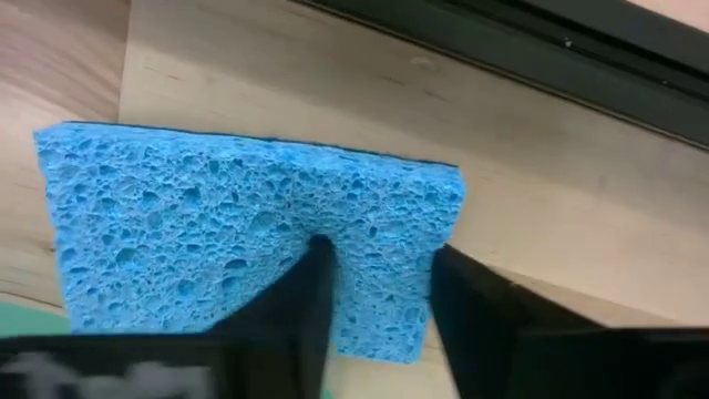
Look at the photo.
Q1. Measure how far the spot at (57, 202) and the spot at (471, 372) are from each other. (Unit: cm)
A1. Approximately 11 centimeters

Q2. Would you say the spot at (125, 124) lies more than 4 centimeters from where the camera is? Write 1 for yes and 0 for no.
A2. 1

Q3. Depth order question: does the spot at (345, 364) come after the spot at (471, 372) going away from the camera? Write 1 for yes and 0 for no.
A3. 1

